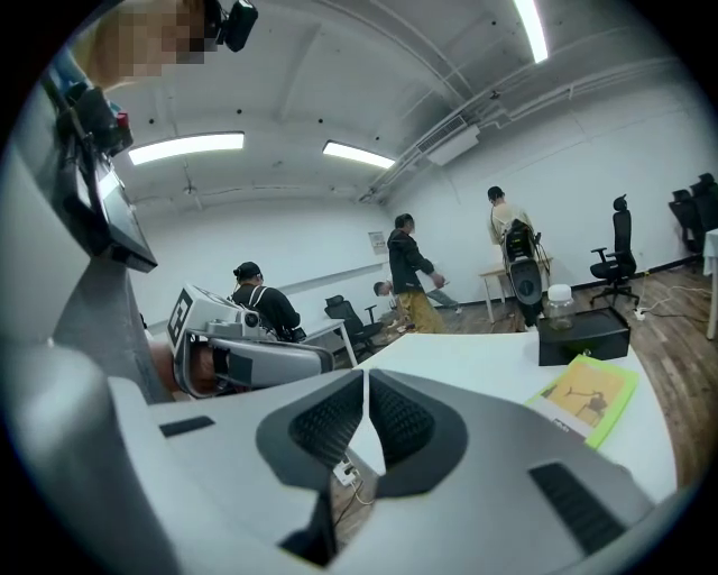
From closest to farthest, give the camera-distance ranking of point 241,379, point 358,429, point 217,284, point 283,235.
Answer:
point 241,379 → point 358,429 → point 217,284 → point 283,235

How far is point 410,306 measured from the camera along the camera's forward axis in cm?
162.1

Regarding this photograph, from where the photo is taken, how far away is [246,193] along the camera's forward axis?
2325mm

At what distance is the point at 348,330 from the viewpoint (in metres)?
2.599

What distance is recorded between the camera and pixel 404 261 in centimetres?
161.0

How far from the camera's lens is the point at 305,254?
9.726 ft

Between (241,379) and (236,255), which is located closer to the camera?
(241,379)

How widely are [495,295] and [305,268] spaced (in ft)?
11.989

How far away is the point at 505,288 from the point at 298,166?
4.276 m

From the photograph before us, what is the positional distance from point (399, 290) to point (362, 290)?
1995mm

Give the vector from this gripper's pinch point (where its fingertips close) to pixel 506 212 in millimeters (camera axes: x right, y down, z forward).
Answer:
(1550, -861, 1336)

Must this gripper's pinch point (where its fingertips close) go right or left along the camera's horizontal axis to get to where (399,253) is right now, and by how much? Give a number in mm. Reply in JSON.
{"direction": "right", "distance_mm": 346}

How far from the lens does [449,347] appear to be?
2.004ft

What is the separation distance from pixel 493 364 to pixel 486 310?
9.453 feet

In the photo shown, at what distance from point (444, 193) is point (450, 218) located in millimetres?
542

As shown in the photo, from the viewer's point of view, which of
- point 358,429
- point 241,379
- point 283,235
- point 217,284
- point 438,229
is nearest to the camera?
point 241,379

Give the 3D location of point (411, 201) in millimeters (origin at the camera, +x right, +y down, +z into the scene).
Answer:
(1101, -2046, 3745)

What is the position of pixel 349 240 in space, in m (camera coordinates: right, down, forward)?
(-0.342, -0.985, 3.559)

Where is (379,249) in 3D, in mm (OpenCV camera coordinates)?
(348, -885, 4007)

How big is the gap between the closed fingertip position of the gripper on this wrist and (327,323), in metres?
2.266

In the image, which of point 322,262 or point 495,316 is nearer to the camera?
point 495,316

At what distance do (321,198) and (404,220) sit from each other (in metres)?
2.456

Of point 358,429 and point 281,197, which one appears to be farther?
point 281,197

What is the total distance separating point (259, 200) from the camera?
2.605 metres

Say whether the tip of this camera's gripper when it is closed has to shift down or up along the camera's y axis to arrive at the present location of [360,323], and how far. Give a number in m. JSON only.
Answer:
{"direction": "down", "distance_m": 0.587}

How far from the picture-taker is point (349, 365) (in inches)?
97.67

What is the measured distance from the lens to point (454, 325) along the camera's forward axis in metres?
2.643
